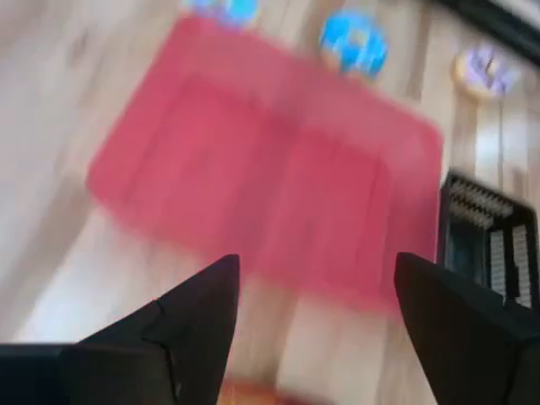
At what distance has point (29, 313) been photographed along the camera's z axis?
0.802 ft

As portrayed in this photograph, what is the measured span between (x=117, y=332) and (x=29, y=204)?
0.254 meters

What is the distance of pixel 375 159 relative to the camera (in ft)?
1.240

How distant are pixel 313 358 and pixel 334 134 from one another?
21.8 cm

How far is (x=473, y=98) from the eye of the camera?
487mm

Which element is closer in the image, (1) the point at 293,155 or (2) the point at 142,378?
(2) the point at 142,378

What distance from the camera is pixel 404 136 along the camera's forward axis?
0.355 m

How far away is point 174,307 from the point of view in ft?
0.234

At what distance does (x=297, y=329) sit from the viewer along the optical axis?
0.964 feet

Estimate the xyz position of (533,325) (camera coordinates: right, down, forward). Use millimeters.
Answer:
(46, 21, 60)

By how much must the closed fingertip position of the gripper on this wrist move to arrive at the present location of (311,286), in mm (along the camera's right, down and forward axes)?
(19, 51, 201)

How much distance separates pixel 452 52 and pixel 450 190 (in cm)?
28.5

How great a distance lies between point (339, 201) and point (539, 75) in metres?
0.481

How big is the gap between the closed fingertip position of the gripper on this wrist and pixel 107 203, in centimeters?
18.3

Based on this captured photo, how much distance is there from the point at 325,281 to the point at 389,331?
7.5 cm

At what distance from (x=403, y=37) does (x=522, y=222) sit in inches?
11.24

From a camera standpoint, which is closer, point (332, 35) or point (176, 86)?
point (176, 86)

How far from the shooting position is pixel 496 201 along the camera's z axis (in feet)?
1.189

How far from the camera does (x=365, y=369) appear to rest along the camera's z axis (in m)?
0.298

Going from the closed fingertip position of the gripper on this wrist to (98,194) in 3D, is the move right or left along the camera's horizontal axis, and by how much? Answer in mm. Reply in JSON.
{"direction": "left", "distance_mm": 122}

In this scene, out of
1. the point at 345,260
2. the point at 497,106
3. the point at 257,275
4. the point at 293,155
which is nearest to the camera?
the point at 257,275

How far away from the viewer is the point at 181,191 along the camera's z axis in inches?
12.06

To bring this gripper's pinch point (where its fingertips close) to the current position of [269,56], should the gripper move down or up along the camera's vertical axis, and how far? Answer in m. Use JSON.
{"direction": "up", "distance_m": 0.148}

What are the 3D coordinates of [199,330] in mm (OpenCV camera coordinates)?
(-14, 25, 71)

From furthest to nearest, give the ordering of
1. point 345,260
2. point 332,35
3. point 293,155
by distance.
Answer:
1. point 332,35
2. point 293,155
3. point 345,260

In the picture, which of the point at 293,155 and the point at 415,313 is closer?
the point at 415,313

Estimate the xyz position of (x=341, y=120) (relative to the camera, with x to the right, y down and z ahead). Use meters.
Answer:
(0.072, -0.082, 0.365)
